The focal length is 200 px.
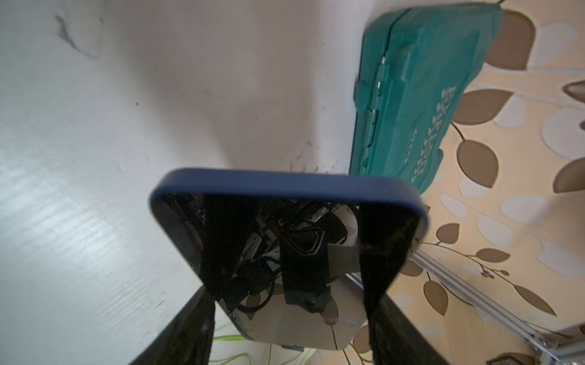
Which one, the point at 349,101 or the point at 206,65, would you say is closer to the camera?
the point at 206,65

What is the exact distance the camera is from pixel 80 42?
87 millimetres

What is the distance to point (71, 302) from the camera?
13.1 centimetres

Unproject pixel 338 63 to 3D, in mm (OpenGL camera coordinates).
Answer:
(41, 98, -181)

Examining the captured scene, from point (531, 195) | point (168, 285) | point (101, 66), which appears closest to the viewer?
point (101, 66)

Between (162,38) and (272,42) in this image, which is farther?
(272,42)

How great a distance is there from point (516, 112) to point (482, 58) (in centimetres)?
19.9

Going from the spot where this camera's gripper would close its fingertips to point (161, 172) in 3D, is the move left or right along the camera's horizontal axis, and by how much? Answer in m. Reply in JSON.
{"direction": "left", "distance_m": 0.083}

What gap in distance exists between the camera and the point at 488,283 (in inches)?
23.50

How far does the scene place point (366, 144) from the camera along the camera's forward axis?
0.214 meters

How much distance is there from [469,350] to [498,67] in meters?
0.701

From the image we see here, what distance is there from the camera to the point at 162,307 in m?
0.178

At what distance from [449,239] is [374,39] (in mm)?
668

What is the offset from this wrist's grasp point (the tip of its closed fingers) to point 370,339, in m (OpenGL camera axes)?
(0.025, 0.004, 0.031)

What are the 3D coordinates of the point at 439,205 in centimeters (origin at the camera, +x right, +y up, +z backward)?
(42.1, -6.4, -58.1)

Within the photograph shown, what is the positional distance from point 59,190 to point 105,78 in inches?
2.31

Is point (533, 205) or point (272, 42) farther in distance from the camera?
point (533, 205)

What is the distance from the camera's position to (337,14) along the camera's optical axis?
159mm

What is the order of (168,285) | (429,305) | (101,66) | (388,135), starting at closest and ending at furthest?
(101,66) → (168,285) → (388,135) → (429,305)

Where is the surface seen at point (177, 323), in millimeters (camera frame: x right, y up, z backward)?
(-35, -40, -62)

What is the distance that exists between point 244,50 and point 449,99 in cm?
23.9

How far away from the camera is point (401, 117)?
0.612ft

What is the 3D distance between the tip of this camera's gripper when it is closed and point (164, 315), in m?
0.157

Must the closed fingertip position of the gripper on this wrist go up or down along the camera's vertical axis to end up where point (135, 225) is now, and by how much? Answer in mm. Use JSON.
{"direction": "up", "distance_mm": 24}

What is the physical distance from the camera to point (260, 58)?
0.136 metres

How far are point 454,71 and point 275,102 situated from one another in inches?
7.65

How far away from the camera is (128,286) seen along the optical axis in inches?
5.90
